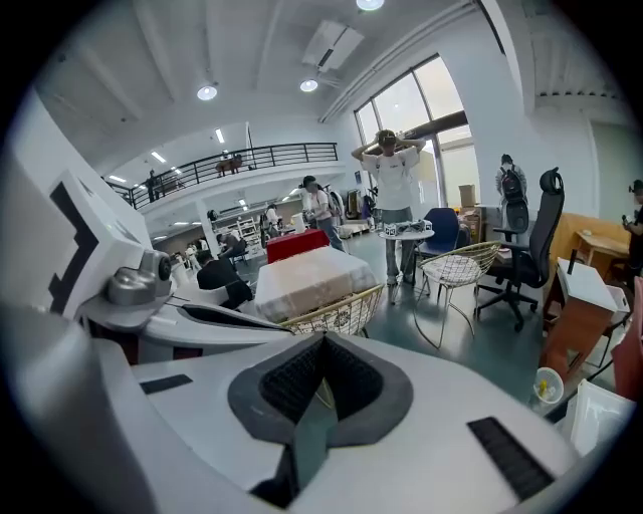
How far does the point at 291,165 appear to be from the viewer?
4449 millimetres

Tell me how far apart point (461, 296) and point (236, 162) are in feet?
19.643

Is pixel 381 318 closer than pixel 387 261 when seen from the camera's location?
Yes

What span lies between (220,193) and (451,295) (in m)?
5.595

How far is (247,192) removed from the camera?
447.2cm

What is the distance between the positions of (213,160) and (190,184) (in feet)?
3.383

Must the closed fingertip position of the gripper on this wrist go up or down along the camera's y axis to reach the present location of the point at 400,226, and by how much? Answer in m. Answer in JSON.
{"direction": "up", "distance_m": 0.314}

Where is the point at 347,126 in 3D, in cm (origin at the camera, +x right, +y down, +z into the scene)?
(81.4, -462.1, 438.7)

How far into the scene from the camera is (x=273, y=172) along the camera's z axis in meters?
4.267

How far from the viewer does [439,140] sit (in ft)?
8.101

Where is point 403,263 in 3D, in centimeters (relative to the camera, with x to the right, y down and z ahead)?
(96.0, 8.4, 171.3)

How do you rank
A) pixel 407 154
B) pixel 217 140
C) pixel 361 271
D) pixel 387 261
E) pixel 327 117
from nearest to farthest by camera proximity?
pixel 361 271 < pixel 407 154 < pixel 387 261 < pixel 217 140 < pixel 327 117

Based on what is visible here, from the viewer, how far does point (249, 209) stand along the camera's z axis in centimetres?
473.8

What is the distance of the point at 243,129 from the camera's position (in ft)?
11.820

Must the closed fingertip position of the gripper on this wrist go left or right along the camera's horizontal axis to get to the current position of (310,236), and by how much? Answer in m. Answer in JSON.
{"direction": "left", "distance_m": 0.153}

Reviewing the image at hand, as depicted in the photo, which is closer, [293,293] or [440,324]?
[293,293]

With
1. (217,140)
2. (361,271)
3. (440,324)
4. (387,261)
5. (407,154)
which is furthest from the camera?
(217,140)

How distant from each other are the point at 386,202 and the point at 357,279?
1.087m

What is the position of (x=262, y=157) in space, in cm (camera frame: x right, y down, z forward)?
(-200.6, -325.5, 422.5)

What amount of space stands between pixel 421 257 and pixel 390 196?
2.425ft

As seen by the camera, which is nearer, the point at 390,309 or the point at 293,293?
the point at 293,293

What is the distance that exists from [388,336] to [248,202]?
5.433 metres

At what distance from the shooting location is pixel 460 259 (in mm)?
910

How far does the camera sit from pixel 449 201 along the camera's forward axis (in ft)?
9.394

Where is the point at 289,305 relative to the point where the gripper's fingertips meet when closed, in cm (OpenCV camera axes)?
(-15.8, 18.3, 59.2)

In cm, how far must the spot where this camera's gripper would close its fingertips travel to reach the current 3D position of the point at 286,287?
68.0

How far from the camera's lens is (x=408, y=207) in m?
1.425
